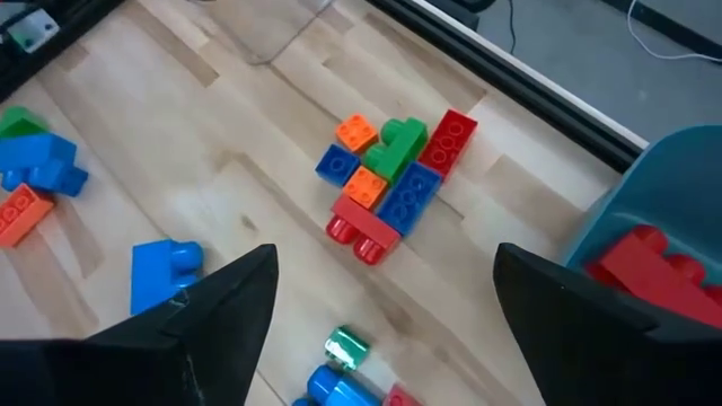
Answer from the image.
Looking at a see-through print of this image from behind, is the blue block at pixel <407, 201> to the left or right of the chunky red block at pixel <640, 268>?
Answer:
right
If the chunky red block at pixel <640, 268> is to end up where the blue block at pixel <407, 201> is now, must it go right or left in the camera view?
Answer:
left
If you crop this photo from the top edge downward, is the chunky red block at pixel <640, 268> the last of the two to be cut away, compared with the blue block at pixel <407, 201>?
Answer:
yes
